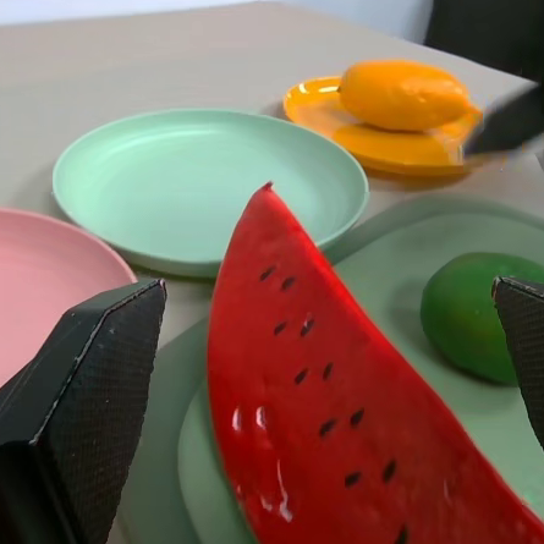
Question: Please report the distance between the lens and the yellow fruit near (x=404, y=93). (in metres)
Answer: 0.405 m

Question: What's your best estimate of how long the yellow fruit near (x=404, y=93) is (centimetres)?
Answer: 11.1 cm

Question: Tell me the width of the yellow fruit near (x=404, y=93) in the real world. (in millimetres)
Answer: 60 mm

